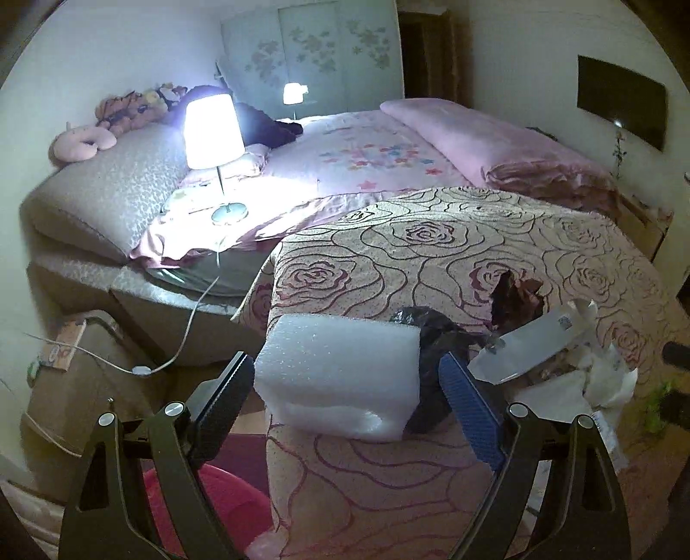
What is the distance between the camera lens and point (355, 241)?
0.28 m

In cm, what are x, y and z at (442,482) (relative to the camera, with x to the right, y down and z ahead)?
(5.7, 11.5, 11.8)

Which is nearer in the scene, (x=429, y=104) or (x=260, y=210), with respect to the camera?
(x=260, y=210)

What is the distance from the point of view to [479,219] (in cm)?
30.8

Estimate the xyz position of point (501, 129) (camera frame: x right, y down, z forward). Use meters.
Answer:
(0.680, -0.686, 0.863)

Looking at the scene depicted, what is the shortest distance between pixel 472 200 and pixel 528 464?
0.40m

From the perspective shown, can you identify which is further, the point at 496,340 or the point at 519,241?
the point at 519,241

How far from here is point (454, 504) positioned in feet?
0.35

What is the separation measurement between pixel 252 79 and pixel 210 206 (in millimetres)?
2908

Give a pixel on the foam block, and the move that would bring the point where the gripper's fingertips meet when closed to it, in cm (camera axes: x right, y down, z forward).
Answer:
(341, 378), offset (-0.1, 0.5, -2.0)

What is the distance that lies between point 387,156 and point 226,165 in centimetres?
64.1

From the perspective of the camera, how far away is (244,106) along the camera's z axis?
1.13 m

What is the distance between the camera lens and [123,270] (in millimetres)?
589

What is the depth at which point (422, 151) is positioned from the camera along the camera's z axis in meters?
0.93

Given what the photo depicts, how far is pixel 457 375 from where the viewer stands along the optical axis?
94 millimetres

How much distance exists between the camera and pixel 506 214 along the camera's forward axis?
0.32m

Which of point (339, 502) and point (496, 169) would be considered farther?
point (496, 169)

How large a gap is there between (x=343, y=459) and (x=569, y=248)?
1.171 ft
